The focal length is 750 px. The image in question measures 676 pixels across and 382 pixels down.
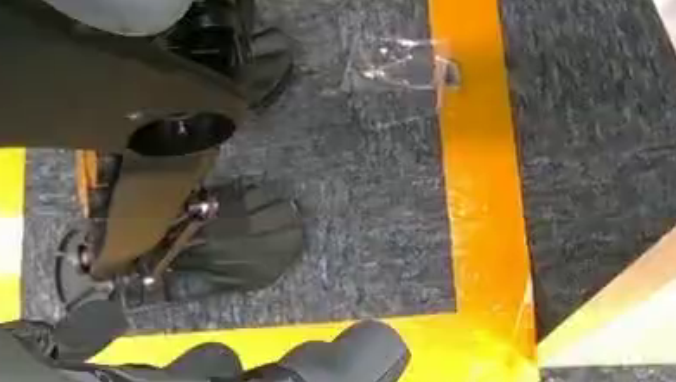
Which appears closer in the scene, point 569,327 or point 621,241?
point 569,327

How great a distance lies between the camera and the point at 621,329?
37.0cm

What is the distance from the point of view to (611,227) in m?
0.65

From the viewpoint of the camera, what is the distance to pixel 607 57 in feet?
2.26

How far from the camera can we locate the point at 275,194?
0.69 m

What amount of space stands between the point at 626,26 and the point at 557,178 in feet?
0.49

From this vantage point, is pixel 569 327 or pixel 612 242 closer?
pixel 569 327

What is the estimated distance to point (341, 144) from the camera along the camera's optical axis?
0.70m

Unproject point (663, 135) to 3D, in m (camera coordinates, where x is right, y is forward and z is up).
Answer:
(0.262, 0.667, 0.046)

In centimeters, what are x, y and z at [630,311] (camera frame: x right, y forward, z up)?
(10.7, 30.3, -4.5)

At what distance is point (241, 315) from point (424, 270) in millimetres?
164

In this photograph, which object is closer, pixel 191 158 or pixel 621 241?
pixel 191 158

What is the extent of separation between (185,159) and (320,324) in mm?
341

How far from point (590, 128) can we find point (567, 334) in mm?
270

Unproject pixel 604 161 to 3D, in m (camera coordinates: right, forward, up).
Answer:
(0.216, 0.666, 0.025)

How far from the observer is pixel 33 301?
705 mm

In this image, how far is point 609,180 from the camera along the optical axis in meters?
0.66

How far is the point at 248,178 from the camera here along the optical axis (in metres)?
0.70

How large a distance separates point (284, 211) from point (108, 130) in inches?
15.60

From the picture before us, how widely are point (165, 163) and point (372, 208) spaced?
349 millimetres

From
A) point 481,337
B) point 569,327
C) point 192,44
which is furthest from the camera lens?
point 481,337

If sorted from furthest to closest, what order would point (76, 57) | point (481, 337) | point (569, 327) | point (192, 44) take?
point (481, 337) > point (569, 327) > point (192, 44) > point (76, 57)

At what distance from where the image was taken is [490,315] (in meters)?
0.65
